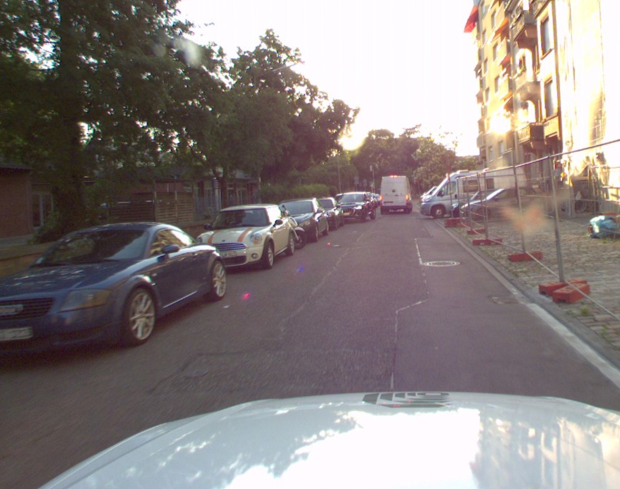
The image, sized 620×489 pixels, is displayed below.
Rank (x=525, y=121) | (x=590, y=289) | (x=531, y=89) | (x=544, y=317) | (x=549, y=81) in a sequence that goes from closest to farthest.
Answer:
(x=544, y=317) < (x=590, y=289) < (x=549, y=81) < (x=531, y=89) < (x=525, y=121)

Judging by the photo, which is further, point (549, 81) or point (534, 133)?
point (534, 133)

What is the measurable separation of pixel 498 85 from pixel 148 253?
42.3 metres

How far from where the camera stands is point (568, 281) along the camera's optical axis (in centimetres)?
718

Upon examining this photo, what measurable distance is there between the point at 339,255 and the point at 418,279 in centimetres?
443

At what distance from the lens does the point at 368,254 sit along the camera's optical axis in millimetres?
13437

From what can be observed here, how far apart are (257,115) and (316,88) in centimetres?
1625

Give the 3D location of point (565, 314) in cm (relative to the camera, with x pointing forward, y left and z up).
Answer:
(607, -307, -84)

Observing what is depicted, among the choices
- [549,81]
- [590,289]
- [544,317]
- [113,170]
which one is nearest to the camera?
[544,317]

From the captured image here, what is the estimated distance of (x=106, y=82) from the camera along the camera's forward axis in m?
11.8

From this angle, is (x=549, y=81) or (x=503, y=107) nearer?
(x=549, y=81)

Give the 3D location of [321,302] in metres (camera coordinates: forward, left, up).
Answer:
(7.82, -0.21, -0.81)

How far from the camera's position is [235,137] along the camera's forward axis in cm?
2361

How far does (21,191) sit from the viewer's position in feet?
91.3

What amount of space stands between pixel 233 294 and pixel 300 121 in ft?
95.3

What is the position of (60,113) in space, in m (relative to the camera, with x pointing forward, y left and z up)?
(14.79, 6.33, 3.41)

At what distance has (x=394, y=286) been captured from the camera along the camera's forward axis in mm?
8673

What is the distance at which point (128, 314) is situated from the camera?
20.0 ft

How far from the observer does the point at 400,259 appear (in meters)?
12.1

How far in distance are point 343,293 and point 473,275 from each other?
267 cm

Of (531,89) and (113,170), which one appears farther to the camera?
(531,89)

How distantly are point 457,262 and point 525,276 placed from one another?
2517 millimetres

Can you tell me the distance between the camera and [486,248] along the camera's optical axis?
13314 millimetres
